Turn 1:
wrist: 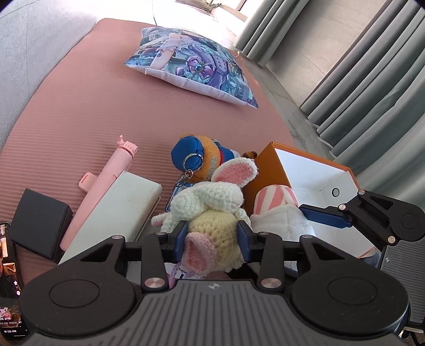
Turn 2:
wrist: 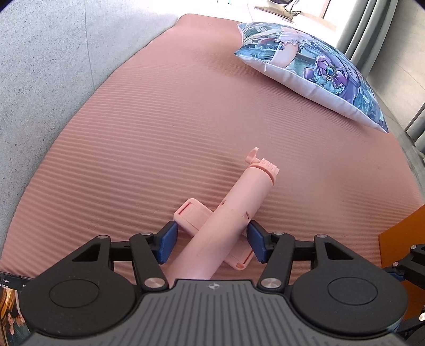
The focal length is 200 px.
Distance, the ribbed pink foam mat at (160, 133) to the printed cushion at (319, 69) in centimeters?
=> 27.8
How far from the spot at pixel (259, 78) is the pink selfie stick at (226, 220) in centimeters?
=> 33.4
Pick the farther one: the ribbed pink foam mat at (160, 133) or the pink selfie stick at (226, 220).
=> ribbed pink foam mat
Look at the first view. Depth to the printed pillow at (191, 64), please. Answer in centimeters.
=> 40.0
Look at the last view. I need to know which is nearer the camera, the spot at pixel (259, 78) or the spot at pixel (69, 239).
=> spot at pixel (69, 239)
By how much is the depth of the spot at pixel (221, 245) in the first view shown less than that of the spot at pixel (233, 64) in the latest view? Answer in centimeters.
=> 25.0
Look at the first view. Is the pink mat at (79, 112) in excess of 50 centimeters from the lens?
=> nope
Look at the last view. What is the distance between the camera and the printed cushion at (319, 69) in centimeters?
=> 26.4
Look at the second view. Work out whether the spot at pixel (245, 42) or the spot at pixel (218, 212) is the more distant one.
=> spot at pixel (245, 42)
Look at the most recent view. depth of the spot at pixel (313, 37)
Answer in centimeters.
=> 30.5
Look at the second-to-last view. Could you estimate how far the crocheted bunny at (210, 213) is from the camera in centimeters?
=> 14.4
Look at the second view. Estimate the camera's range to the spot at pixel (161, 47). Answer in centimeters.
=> 38.7
